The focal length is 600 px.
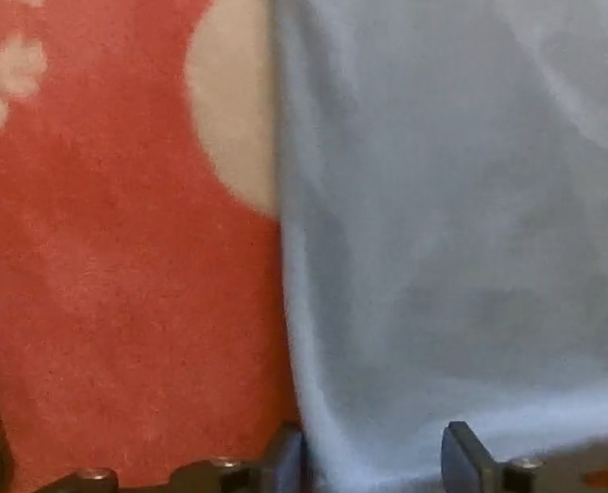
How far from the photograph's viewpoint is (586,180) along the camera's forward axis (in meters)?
0.212

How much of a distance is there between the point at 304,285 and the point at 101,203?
2.68 inches

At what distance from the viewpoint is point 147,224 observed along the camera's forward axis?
18.0cm

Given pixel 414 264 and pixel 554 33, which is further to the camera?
pixel 554 33

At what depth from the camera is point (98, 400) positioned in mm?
158

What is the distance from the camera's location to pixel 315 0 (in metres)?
0.219

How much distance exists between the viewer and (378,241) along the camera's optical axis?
0.188m

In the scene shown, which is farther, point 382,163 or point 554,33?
point 554,33

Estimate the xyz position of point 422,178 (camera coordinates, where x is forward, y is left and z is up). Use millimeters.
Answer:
(199, -39, 23)

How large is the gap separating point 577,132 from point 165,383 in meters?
0.180

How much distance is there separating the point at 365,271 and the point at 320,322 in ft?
0.070

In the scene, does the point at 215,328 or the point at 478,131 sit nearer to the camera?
the point at 215,328

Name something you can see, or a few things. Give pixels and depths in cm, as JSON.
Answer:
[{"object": "red floral blanket", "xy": [101, 244], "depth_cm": 17.4}]

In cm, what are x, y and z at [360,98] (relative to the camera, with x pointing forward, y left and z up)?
(20.6, -1.9, 5.2)

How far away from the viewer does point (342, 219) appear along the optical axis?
18.8 cm

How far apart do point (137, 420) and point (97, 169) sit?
3.09 inches

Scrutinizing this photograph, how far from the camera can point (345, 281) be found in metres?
0.182

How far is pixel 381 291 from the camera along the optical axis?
0.182 meters
